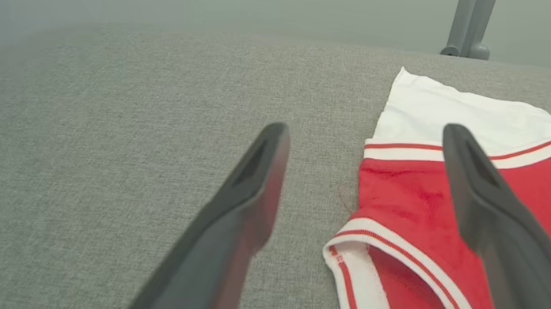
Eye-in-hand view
| estimated 3D distance, the spot at <368, 17> to the spot at <295, 276> | 57.2 centimeters |
| closer: the spot at <1, 12> or the spot at <368, 17> | The spot at <368, 17> |
| depth order the spot at <433, 156> vs the spot at <130, 121> - farther | The spot at <130, 121> |
| 3D dist the spot at <130, 121> to the spot at <1, 12> | 70.4 centimeters |
| the spot at <406, 280> ↔ the spot at <336, 119> distance | 13.4 centimeters |
| depth of the spot at <406, 280> | 19.6 centimeters |
| the spot at <295, 276> depth estimate | 20.5 centimeters |
